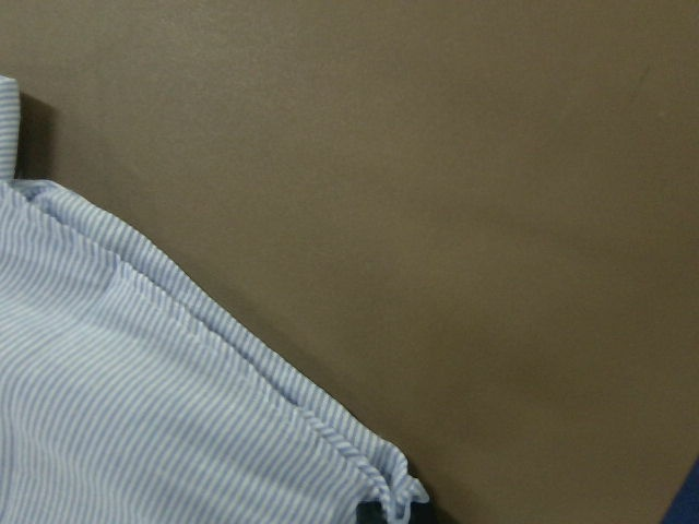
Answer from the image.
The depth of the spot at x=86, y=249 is 17.3 centimetres.
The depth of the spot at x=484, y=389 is 15.2 centimetres.
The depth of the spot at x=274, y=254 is 16.9 centimetres.
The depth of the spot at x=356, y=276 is 16.3 centimetres.
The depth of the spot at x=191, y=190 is 17.8 centimetres.
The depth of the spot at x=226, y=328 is 16.8 centimetres.
